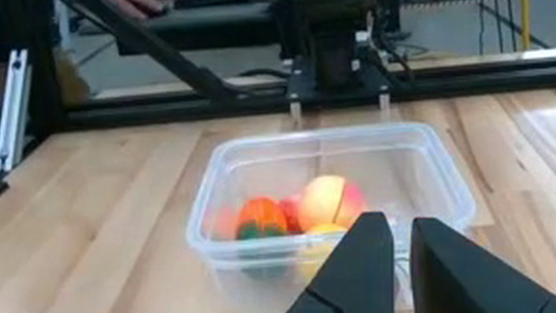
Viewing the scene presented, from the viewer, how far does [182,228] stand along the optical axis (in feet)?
1.70

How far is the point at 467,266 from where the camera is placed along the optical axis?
0.271ft

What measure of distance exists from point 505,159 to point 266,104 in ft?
1.02

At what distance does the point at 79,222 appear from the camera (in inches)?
21.89

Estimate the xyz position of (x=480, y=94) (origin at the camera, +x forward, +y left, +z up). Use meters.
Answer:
(0.744, -0.250, 0.077)

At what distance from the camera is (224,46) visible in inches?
43.91

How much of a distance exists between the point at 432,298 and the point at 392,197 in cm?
42.4

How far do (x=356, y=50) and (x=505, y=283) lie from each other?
70.2 centimetres

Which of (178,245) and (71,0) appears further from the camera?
(71,0)

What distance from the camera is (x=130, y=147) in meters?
0.72

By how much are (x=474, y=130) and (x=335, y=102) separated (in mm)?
179

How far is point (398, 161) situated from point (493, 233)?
0.306 ft

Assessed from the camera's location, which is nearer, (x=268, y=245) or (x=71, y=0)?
(x=268, y=245)

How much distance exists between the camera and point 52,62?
2.529 feet

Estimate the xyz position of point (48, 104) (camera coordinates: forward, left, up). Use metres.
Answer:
(0.786, 0.282, 0.066)

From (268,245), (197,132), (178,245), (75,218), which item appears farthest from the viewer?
(197,132)

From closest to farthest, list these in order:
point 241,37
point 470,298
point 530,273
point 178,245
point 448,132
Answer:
point 470,298
point 530,273
point 178,245
point 448,132
point 241,37

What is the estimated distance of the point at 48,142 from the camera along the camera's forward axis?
0.77 meters

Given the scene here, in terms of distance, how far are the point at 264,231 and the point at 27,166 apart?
0.38 metres

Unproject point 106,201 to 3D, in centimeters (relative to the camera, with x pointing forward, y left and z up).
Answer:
(58.7, 15.7, -4.1)

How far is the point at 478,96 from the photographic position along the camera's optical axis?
738mm

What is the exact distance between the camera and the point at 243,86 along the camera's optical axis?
821 mm

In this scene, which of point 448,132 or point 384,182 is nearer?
point 384,182
